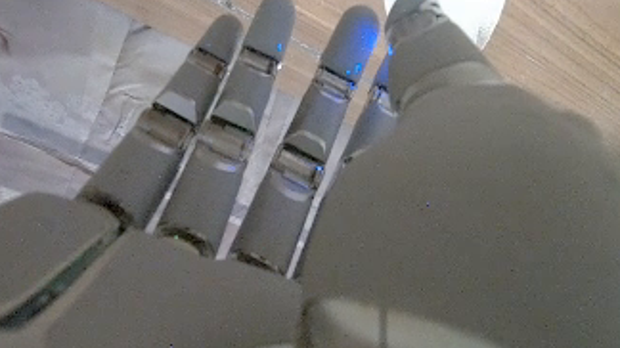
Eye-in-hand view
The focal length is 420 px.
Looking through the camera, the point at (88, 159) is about 56 centimetres away.
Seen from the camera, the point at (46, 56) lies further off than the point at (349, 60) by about 39 centimetres.
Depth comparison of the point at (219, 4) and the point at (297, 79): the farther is the point at (297, 79).
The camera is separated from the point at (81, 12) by 53 centimetres.
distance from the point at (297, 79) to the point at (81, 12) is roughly 30 centimetres
